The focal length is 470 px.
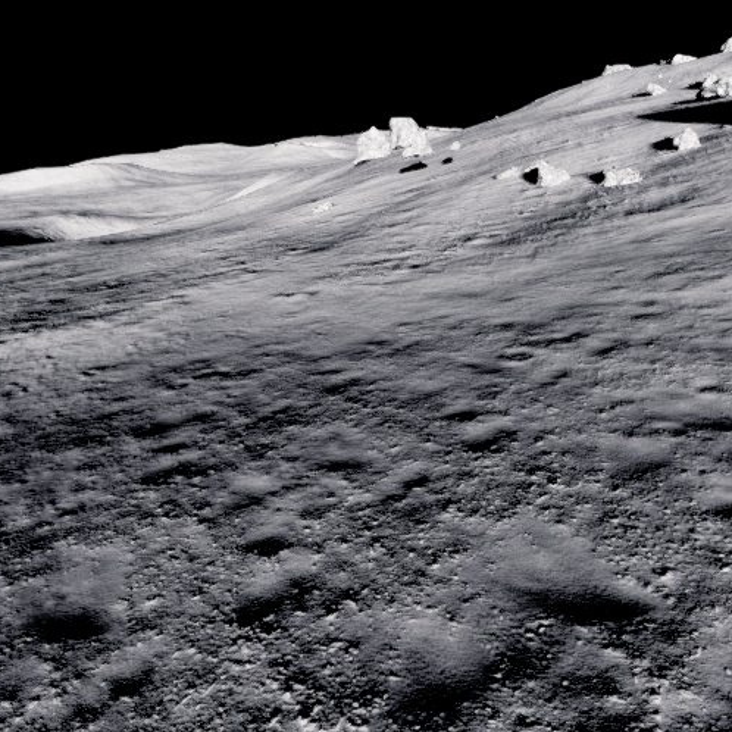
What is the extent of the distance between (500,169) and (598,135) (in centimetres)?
795

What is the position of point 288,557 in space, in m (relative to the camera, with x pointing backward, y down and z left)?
(-6.25, 2.45, 1.01)

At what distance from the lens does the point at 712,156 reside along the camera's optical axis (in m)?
22.6

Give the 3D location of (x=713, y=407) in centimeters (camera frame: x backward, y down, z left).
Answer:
(-752, 63, -544)

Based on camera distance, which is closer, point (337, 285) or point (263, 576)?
point (263, 576)

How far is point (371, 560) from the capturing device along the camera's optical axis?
235 inches

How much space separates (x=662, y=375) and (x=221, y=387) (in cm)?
983

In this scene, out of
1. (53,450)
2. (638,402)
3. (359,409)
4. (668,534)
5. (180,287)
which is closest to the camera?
(668,534)

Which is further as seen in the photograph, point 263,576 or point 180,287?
point 180,287

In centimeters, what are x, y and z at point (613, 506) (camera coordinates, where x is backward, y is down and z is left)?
(-606, 173, -308)

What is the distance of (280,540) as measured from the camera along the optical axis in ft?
21.6

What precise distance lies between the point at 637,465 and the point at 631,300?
6890 mm

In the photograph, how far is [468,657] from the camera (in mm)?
4657

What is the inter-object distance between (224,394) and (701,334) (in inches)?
421

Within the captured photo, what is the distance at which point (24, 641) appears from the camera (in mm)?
5679

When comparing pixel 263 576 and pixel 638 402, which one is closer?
pixel 263 576

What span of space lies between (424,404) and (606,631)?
5161mm

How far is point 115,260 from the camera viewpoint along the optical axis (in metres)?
44.9

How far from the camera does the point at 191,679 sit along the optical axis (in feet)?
16.1

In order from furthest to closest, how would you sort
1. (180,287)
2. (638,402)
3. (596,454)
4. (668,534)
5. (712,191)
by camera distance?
(180,287), (712,191), (638,402), (596,454), (668,534)

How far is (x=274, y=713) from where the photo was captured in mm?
4470

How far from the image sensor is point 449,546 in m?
5.97

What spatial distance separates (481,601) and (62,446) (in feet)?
31.7
